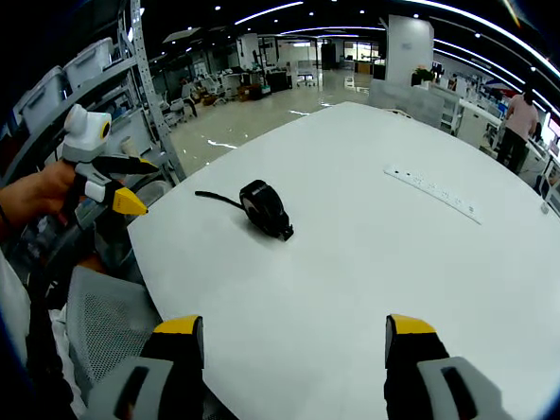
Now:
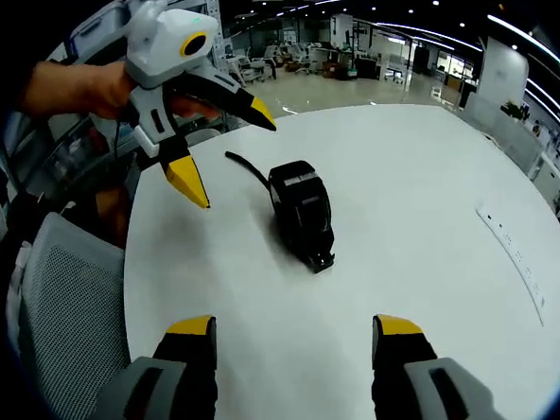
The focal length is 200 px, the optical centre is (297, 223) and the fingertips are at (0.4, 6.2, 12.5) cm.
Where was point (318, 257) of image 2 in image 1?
[284, 230]
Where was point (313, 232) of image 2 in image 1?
[276, 217]
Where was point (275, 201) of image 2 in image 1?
[248, 208]
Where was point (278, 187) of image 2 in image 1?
[249, 197]
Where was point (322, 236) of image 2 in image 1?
[280, 217]
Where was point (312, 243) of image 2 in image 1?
[278, 224]
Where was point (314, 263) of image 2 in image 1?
[282, 235]
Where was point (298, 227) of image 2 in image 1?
[267, 217]
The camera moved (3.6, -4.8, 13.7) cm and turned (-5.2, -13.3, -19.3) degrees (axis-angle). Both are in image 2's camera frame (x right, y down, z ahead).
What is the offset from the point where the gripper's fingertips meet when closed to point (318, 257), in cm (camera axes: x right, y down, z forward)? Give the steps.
Same point in image 1: (284, 230)
Lens distortion: small
Without the rotation = (284, 230) rotated by (5.2, 13.3, 19.3) degrees = (331, 215)
Parallax in y = 215 - 257 = -42 px
Pixels from centre = 215 - 223 = -8 px
Depth = (focal length · move down - pixels from centre · move ahead) / parallax = (200 · (-4.8) - (-8) · 13.7) / (-42) = (-960 - (-109.6)) / (-42) = -850.4 / (-42) = 20.2 cm
Right of the camera = (x - centre x) · depth / focal length = (318 - 297) · 20.2 / 200 = 2.1 cm
Down from the camera = (y - centre y) · depth / focal length = (257 - 223) · 20.2 / 200 = 3.4 cm
Offset = (right, down, depth) - fingertips = (2.1, 3.4, 20.2) - (0.4, 6.2, 12.5) = (1.7, -2.8, 7.7) cm
Between the fingers? no
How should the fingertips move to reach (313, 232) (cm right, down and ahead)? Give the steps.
Same point in image 1: (276, 217)
Lens distortion: small
Without the rotation = (276, 217) rotated by (5.2, 13.3, 19.3) degrees = (328, 200)
Parallax in y = 200 - 232 = -32 px
Pixels from centre = 200 - 223 = -23 px
Depth = (focal length · move down - pixels from centre · move ahead) / parallax = (200 · (-4.8) - (-23) · 13.7) / (-32) = (-960 - (-315.1)) / (-32) = -644.9 / (-32) = 20.2 cm
Right of the camera = (x - centre x) · depth / focal length = (313 - 297) · 20.2 / 200 = 1.6 cm
Down from the camera = (y - centre y) · depth / focal length = (232 - 223) · 20.2 / 200 = 0.9 cm
Offset = (right, down, depth) - fingertips = (1.6, 0.9, 20.2) - (0.4, 6.2, 12.5) = (1.2, -5.3, 7.7) cm
Between the fingers? no
